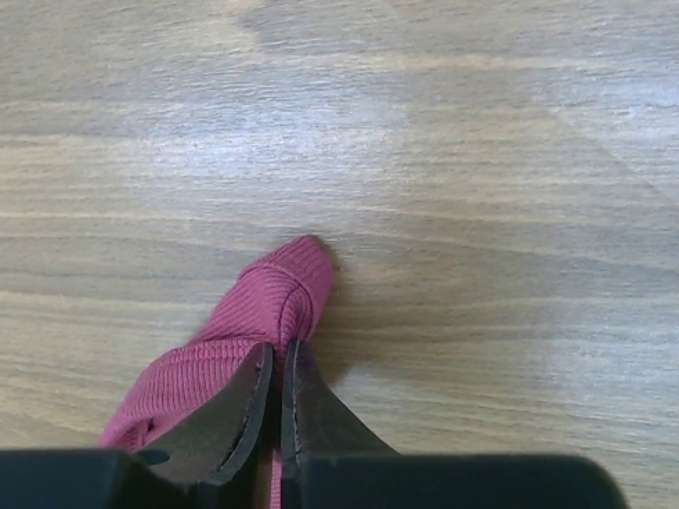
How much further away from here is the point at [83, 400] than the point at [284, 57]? 4.4 cm
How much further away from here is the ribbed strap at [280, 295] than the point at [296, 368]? 3.0 cm
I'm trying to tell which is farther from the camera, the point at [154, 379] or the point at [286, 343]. the point at [154, 379]
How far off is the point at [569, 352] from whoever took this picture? 15.7 cm
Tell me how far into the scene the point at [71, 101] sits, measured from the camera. 17.3 cm
